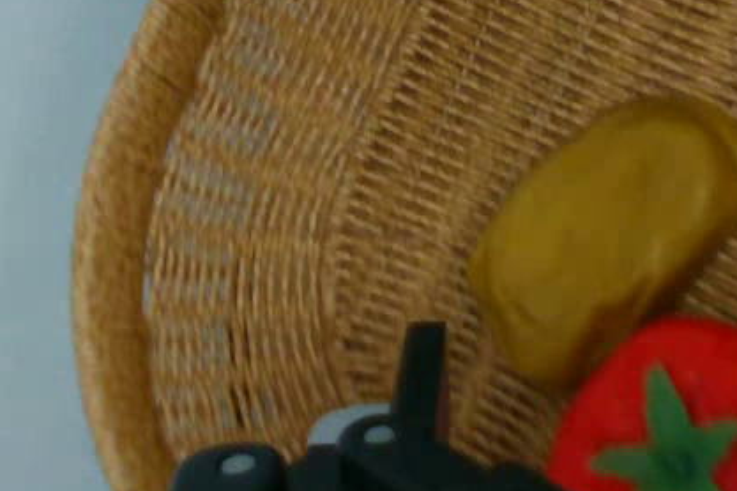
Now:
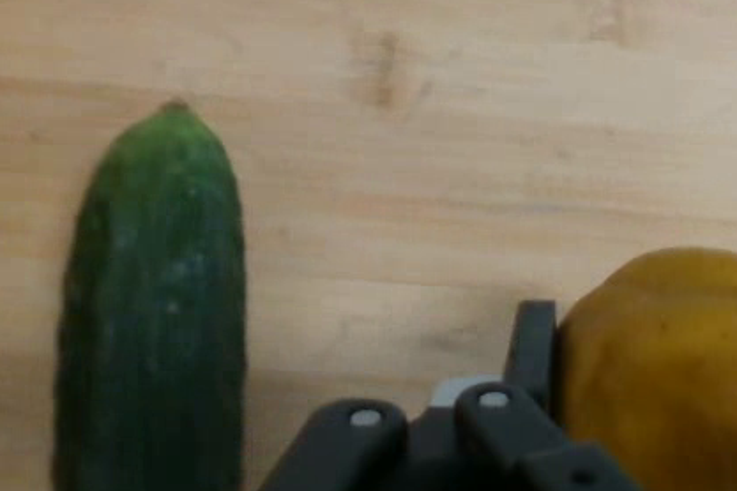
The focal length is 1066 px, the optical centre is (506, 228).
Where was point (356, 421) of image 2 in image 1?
on the gripper
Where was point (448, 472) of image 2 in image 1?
moved
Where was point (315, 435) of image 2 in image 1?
on the gripper
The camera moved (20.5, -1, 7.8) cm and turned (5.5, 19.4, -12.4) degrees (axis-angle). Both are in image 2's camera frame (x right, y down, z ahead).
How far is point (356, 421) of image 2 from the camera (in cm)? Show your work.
In image 1: it moves with the camera, so can't triangulate
Depth by eye: about 13.9 cm
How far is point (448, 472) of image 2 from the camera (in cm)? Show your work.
In image 1: it moved, so can't triangulate
Depth by eye: about 14.1 cm
